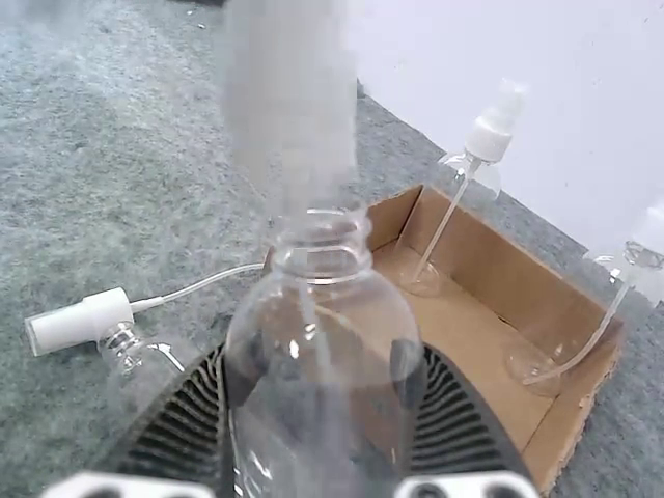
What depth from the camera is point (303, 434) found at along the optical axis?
0.319 feet

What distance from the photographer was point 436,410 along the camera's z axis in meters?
0.101

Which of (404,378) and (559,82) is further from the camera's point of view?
(559,82)

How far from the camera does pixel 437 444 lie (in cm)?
9.3

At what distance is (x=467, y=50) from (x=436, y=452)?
55.9 cm

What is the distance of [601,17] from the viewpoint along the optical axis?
45.9 centimetres

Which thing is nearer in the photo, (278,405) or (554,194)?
(278,405)

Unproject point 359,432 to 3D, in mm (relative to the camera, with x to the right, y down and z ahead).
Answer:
(4, 38, 99)

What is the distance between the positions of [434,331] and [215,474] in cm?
31.2

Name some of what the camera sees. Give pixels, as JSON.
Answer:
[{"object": "clear upright bottle", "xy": [316, 375]}, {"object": "uncapped bottle", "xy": [130, 358]}]

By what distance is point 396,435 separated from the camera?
0.330 feet

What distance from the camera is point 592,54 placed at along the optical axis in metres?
0.477

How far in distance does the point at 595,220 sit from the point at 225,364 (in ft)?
1.742

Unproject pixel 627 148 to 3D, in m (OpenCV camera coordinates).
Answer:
(0.297, -0.105, 0.488)

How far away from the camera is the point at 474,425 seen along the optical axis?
0.305ft

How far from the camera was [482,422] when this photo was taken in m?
0.093

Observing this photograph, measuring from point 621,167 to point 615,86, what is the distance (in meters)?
0.083
